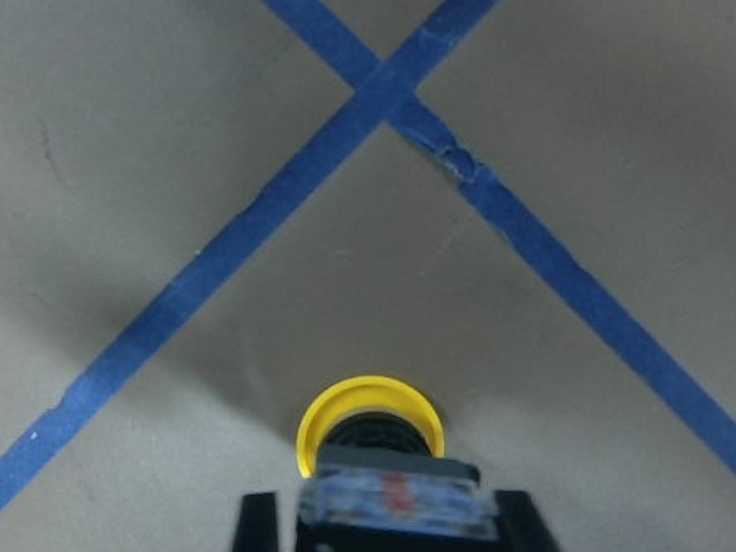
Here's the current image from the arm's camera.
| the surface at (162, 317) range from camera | 20 centimetres. |
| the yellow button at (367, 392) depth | 20 centimetres. |
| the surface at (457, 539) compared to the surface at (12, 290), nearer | The surface at (457, 539). |
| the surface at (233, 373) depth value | 20 centimetres. |
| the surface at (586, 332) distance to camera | 21 centimetres. |
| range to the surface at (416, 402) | 20 centimetres. |
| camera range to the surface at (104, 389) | 20 centimetres. |
